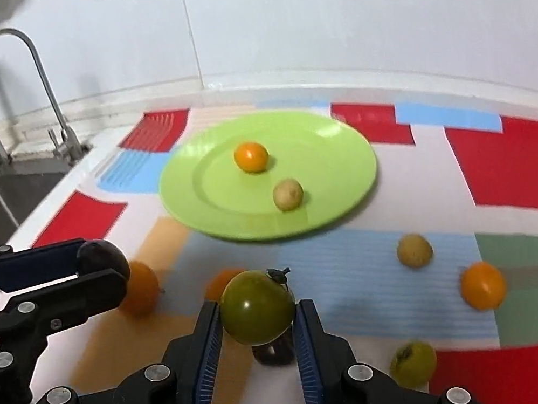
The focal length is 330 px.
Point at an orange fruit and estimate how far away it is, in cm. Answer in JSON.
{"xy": [251, 157], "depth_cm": 32.5}
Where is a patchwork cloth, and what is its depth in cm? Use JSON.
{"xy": [522, 184], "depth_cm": 27.5}
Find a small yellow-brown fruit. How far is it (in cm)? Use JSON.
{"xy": [288, 193], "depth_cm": 27.3}
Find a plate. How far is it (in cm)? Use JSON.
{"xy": [199, 200], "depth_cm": 31.1}
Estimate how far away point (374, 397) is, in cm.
6.2
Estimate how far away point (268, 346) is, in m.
0.18
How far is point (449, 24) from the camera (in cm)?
31.2
